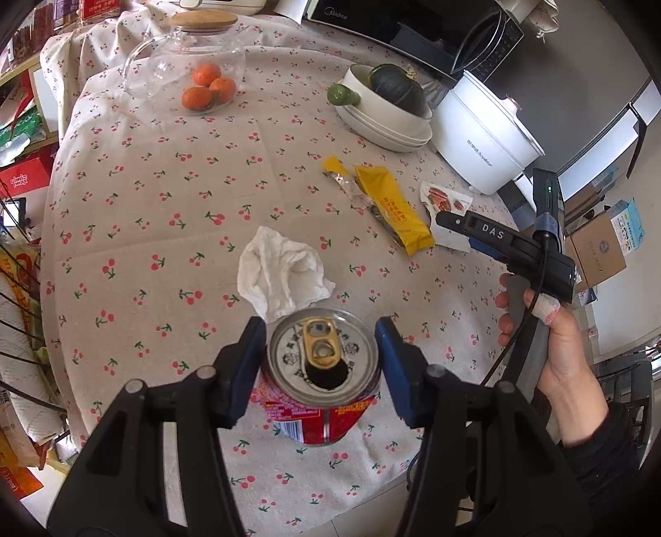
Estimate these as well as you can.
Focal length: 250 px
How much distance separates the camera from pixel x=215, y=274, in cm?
The camera is 19.2 cm from pixel x=215, y=274.

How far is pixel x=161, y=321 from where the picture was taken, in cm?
Roughly 16.0 cm.

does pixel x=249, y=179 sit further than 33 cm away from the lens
No.

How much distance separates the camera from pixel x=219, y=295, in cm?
Its depth is about 18.6 cm.

